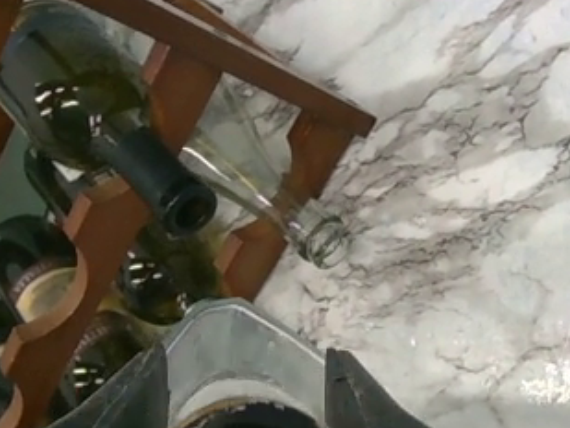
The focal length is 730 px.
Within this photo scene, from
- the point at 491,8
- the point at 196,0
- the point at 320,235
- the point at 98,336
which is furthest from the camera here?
the point at 196,0

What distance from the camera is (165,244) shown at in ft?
1.64

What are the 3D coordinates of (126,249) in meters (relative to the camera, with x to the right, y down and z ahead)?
(-0.091, 0.021, 0.413)

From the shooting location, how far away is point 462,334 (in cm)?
38.6

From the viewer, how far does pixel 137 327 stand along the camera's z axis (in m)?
0.53

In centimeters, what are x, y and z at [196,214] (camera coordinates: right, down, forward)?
(-4.3, 0.1, 35.1)

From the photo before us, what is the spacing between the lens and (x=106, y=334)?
1.726 feet

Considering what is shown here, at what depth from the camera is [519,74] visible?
39.9 centimetres

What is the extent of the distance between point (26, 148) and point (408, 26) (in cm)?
32.4

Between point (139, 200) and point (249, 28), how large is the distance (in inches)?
8.76

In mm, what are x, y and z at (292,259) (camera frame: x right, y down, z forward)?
(5, 31, 485)

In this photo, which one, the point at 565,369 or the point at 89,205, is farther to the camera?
the point at 89,205

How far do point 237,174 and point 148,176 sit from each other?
0.393ft

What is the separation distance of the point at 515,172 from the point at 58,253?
367 mm

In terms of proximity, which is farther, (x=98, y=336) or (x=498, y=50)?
(x=98, y=336)

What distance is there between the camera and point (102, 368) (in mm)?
521

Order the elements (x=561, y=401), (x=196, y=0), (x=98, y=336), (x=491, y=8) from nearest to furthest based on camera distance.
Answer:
(x=561, y=401), (x=491, y=8), (x=98, y=336), (x=196, y=0)

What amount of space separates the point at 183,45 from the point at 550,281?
0.21 m

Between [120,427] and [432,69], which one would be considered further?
[432,69]

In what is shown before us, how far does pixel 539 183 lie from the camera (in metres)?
0.38

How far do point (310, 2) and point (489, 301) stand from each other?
26.2cm

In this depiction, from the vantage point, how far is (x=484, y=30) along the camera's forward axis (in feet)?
1.38

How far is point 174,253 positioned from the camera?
0.50 metres
